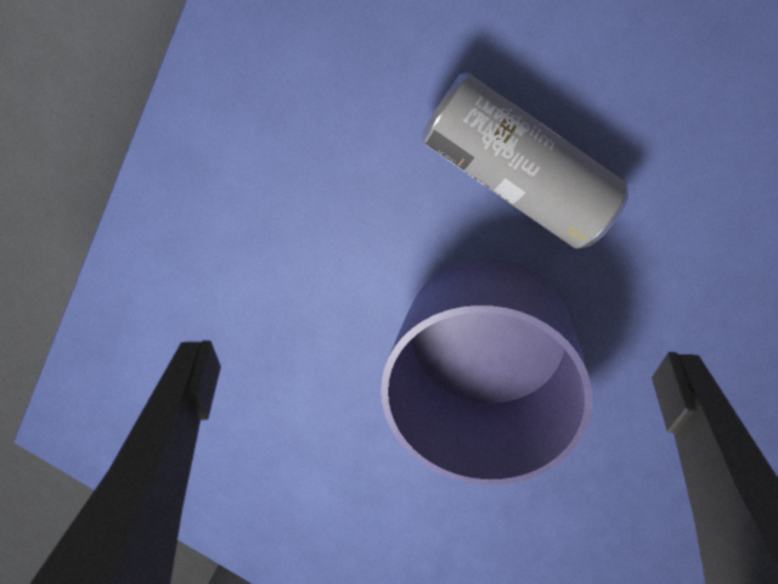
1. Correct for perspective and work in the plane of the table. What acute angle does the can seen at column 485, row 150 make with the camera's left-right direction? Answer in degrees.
approx. 32°
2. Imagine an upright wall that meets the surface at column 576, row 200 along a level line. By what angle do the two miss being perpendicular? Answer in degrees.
approx. 7°
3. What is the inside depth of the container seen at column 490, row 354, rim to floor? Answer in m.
approx. 0.092m
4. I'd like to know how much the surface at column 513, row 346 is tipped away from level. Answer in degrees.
approx. 0°
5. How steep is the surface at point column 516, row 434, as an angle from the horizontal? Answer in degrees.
approx. 88°
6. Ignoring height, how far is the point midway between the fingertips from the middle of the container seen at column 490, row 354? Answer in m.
approx. 0.147m
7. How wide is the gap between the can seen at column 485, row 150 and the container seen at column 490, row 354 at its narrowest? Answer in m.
approx. 0.036m
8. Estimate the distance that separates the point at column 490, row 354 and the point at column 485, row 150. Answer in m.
approx. 0.177m
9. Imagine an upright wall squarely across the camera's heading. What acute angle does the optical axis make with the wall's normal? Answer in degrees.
approx. 65°
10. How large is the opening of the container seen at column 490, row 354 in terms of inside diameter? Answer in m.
approx. 0.127m
